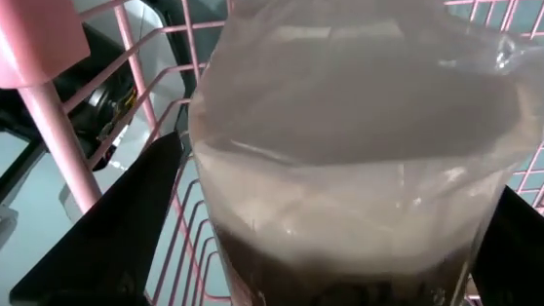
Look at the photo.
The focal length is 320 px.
Q1. Going by depth from the camera, is the spot at (x=68, y=146) the nearer one relative to the spot at (x=166, y=57)? Return a boolean.
A1. True

Q2. What depth does the camera see the spot at (x=24, y=40) at?
A2. 3.4 in

Q3. Work out how far the spot at (x=75, y=30) is from the camera's viewpoint.
A3. 4.2 in

Q4. how much deeper in the frame is the spot at (x=17, y=114) than the spot at (x=72, y=155)
A4. 18.5 in

